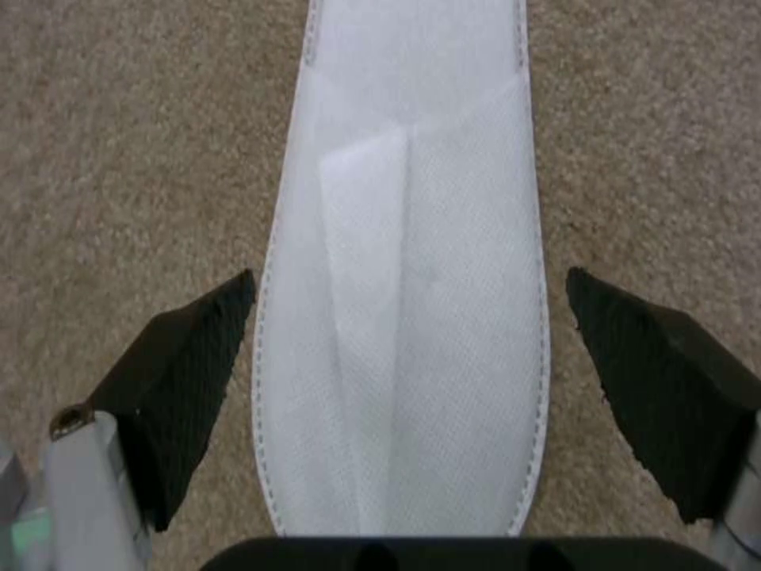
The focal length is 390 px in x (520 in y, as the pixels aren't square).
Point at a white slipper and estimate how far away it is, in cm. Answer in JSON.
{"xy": [413, 278], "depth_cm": 14.5}
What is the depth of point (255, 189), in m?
0.159
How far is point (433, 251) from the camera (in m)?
0.145
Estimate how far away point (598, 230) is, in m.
0.150
